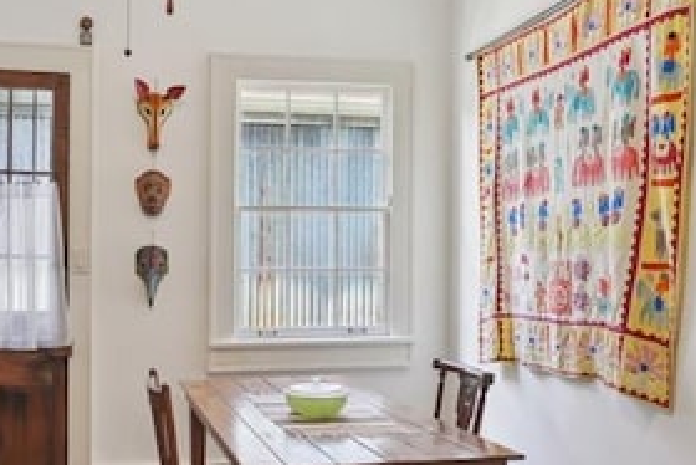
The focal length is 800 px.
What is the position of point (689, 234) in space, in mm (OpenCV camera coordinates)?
(1086, 15, 2703)

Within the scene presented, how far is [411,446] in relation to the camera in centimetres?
243

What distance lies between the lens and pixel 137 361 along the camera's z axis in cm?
402

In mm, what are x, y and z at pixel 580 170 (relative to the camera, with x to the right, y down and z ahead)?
(885, -233, 3222)

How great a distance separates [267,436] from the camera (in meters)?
2.51

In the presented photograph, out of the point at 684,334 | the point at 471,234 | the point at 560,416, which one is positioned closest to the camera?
the point at 684,334

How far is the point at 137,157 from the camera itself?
406 centimetres

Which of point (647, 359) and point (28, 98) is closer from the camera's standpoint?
point (647, 359)

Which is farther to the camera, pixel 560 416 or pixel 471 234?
pixel 471 234

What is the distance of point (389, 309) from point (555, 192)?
1360 mm

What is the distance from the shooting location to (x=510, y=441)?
150 inches

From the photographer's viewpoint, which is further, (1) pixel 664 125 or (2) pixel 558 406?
(2) pixel 558 406

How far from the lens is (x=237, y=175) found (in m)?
4.22

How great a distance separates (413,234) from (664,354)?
1906 mm

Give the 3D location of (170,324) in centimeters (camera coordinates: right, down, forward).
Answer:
(-93, 48, 408)

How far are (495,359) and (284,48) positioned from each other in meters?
1.94

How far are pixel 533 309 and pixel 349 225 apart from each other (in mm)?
1223

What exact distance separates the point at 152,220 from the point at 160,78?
2.40 feet

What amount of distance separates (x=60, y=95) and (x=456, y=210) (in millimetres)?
2162

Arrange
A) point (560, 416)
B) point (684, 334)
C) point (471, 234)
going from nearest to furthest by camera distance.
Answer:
point (684, 334), point (560, 416), point (471, 234)

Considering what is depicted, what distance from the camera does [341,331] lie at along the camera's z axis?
439cm

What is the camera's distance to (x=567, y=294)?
3.28 meters

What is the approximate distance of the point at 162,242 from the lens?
408 centimetres
